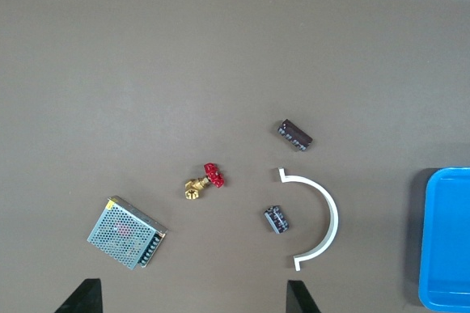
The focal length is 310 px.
Operator: If I want the jaws centered on the valve at (213, 177) vertically in the wrist view, how far up or down do I go, in m?
Robot: Aligning the fingers with the valve at (213, 177), as seen in the wrist camera, takes a vertical move of 0.029 m up.
Operator: How far is the valve at (213, 177) laterally from where the fingertips are, in m?
Robot: The side offset from the fingertips to the valve at (213, 177) works out to 0.010 m to the right.
Operator: If I'm looking through this camera, how far away is the valve at (213, 177), in m?
Robot: The depth of the valve at (213, 177) is 0.569 m.
